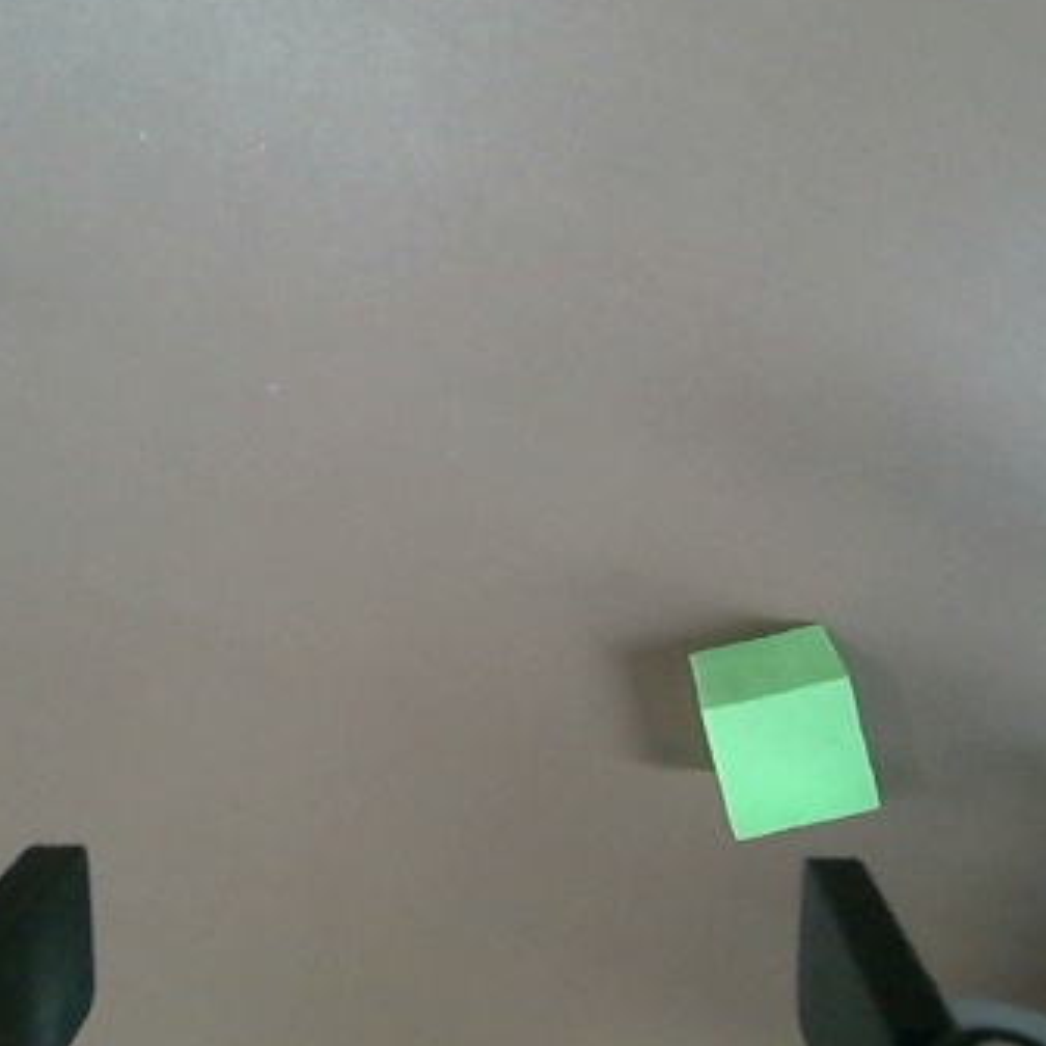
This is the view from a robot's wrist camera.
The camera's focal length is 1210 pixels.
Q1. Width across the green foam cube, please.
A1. 6.2 cm

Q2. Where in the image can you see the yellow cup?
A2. I can't answer that: there isn't a yellow cup in the photo.

